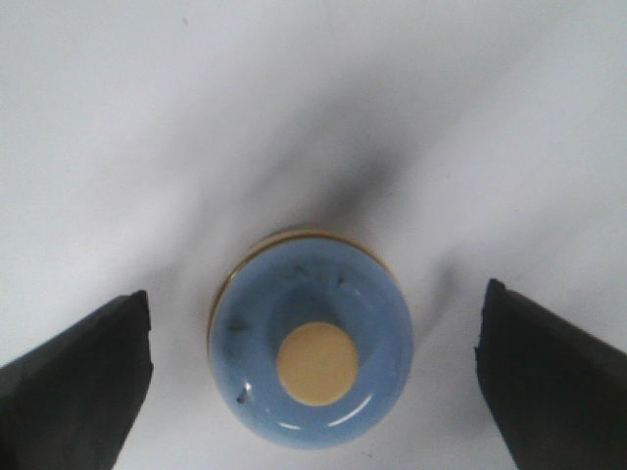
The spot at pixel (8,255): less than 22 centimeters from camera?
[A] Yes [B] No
[A]

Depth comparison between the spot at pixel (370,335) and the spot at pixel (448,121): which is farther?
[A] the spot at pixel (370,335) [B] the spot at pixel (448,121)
[B]

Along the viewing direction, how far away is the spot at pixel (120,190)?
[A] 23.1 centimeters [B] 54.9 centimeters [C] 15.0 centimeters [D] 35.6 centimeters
[C]

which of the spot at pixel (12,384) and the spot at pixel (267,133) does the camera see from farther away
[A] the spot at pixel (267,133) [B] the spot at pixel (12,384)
[A]

